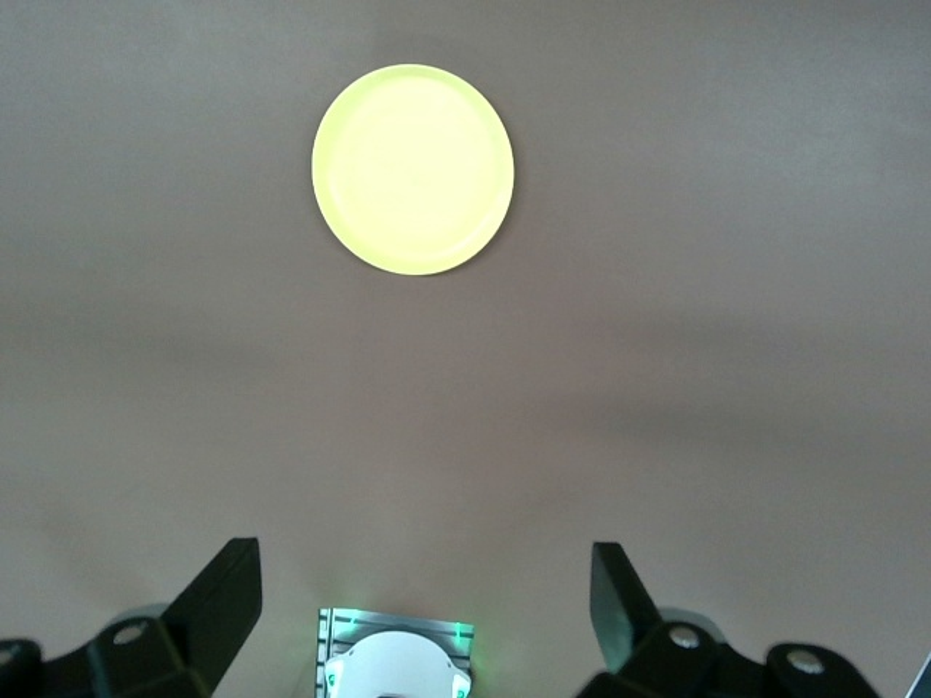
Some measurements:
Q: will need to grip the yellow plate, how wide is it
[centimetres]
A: about 18.6 cm
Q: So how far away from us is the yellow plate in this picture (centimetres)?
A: about 52.5 cm
